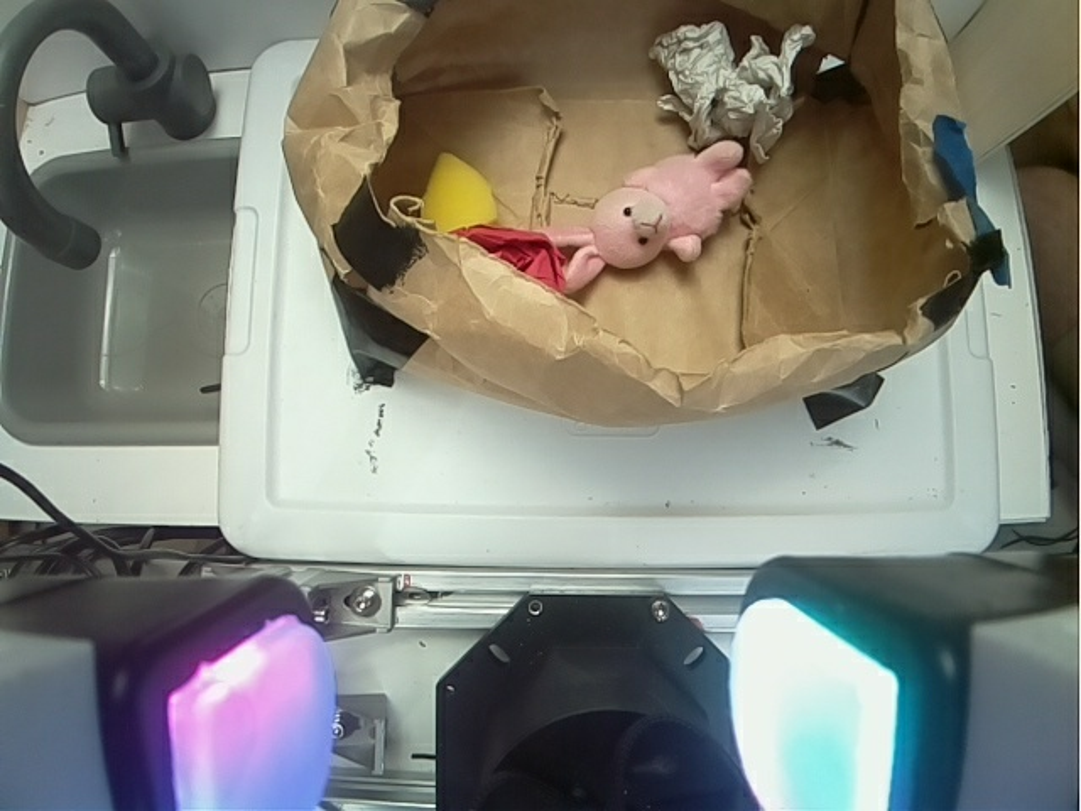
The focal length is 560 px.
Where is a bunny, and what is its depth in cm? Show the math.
Position in the image: (669, 203)
Opposite edges: (577, 250), (751, 180)
Apparent size = sqrt((751 - 577)**2 + (250 - 180)**2) = 188 px
Physical size ~ 8.8 cm
Depth = focal length * physical size / apparent size = 560 * 8.8 / 188 = 26.2 cm
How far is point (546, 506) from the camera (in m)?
0.28
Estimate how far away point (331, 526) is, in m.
0.28
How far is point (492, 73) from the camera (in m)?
0.30
